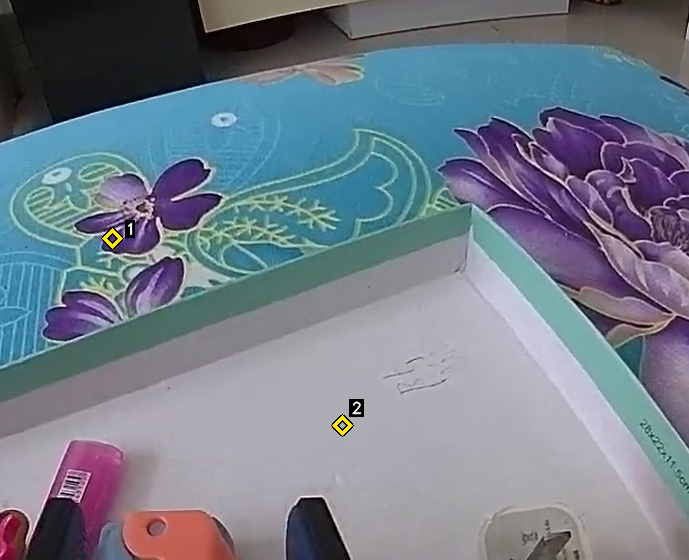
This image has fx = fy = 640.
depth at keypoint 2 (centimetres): 20.1
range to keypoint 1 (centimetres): 26.8
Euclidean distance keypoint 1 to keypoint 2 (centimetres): 13.8
